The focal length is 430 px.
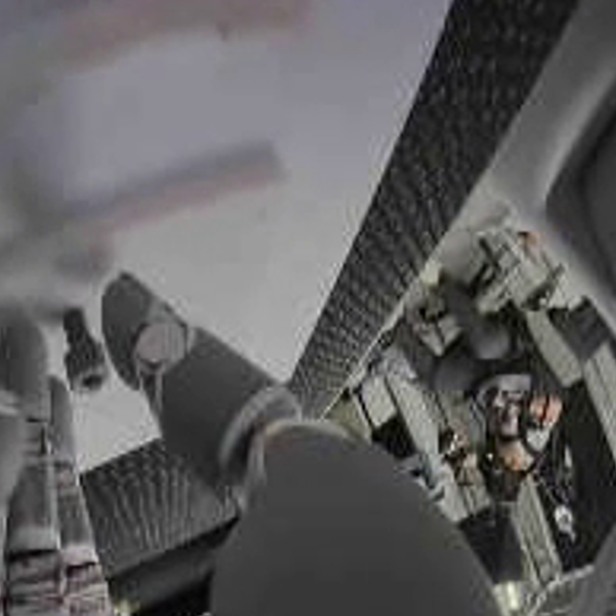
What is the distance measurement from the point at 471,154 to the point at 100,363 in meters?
0.184

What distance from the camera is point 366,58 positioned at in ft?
0.419

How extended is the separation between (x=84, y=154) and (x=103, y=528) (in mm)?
320

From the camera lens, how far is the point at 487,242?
8.537 feet

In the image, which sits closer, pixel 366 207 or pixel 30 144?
pixel 30 144

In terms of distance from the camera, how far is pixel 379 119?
0.151 metres

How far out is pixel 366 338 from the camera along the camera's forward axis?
323 millimetres

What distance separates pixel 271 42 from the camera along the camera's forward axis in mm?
106

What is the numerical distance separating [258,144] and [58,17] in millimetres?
64

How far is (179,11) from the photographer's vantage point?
86mm

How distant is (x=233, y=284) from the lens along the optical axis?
169mm

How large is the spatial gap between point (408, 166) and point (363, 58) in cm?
6.4

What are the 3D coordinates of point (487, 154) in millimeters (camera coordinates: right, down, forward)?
(92, -65, 219)

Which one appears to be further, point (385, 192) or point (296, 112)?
point (385, 192)

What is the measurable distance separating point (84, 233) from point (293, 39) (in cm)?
6.9

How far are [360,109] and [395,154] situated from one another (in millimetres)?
35

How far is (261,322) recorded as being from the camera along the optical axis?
0.206 meters

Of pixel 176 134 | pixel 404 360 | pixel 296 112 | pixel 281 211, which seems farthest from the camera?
pixel 404 360

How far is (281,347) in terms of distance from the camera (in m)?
0.243

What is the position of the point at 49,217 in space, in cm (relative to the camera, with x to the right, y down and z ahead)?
(-6.3, -2.2, 9.8)

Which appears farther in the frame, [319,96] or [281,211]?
[281,211]

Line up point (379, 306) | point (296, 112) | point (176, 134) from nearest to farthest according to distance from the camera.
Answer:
point (176, 134) → point (296, 112) → point (379, 306)

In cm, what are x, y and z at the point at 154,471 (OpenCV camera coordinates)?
(-10.8, 9.2, 28.1)
